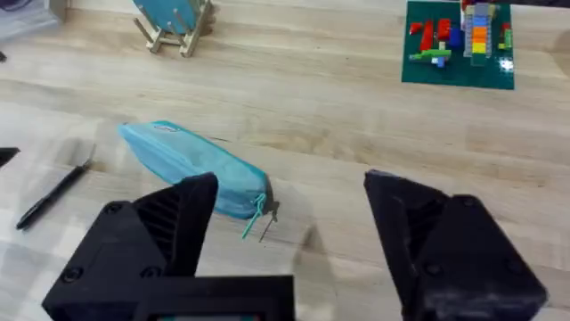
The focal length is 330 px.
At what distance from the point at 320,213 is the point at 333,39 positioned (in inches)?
11.68

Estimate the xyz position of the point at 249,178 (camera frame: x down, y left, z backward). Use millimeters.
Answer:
(30, 52, -430)

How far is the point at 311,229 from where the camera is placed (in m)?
0.450

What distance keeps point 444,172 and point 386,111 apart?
0.121 meters

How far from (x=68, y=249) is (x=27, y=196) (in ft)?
0.422

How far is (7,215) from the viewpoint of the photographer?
0.528m

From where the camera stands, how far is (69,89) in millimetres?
601

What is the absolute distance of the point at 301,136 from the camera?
1.641ft

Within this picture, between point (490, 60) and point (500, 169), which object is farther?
point (490, 60)

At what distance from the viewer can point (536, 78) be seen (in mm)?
477

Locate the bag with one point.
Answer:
[191, 169]

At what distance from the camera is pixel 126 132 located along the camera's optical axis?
444 millimetres

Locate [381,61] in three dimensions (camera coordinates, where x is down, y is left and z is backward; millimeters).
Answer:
(-152, -149, -525)

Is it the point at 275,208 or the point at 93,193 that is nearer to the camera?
the point at 275,208

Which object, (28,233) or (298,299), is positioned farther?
(28,233)

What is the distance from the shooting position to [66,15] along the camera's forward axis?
0.671 meters

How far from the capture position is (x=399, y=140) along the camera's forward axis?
18.73 inches

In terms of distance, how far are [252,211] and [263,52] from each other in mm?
286
